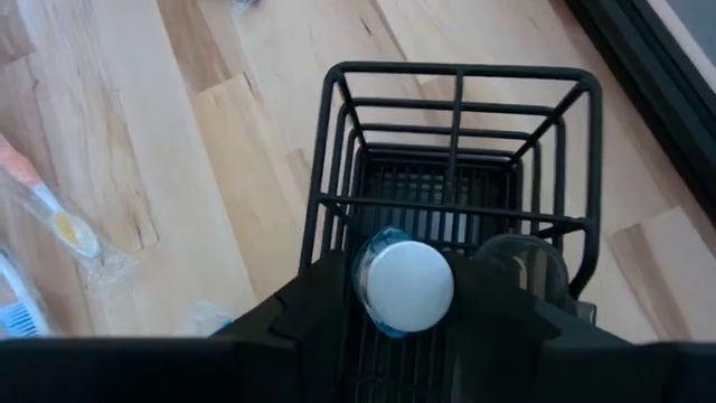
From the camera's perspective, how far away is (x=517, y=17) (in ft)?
0.686

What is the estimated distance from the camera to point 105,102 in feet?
0.768

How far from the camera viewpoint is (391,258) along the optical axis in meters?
0.078

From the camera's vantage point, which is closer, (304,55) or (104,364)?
(104,364)

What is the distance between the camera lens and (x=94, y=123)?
232mm

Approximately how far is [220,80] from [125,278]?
0.430 ft

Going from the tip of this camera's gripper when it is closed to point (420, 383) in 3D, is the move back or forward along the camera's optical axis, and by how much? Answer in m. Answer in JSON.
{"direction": "forward", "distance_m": 0.059}

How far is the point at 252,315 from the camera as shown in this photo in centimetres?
6.8

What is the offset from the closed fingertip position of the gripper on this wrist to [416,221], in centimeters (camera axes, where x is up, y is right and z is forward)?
(1.0, 1.7, 6.6)

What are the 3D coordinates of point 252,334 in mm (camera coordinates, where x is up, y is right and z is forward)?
(-22, -18, 60)

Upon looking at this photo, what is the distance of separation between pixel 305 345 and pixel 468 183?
139 millimetres

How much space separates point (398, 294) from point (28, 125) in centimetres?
28.6

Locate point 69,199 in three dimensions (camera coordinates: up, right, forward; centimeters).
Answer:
(0.2, -18.0, 22.4)

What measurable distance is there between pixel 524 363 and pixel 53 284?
26.1 cm

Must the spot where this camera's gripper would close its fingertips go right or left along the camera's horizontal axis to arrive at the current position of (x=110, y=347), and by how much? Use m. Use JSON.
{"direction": "left", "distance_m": 0.035}

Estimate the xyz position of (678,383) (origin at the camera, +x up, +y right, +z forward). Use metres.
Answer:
(-0.018, 0.032, 0.036)

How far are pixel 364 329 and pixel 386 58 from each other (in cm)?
15.2

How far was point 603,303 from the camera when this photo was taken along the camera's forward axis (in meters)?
0.176

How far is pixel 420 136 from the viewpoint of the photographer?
20.4cm

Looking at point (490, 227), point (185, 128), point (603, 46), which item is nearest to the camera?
point (490, 227)

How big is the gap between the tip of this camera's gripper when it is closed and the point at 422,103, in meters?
0.063

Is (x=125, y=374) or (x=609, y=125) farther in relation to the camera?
(x=609, y=125)

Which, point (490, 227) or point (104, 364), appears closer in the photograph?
point (104, 364)

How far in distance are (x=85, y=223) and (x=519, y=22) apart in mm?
281

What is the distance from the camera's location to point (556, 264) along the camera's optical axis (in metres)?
0.100

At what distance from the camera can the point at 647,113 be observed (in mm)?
186

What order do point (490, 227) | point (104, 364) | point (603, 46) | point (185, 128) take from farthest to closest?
point (185, 128) → point (603, 46) → point (490, 227) → point (104, 364)
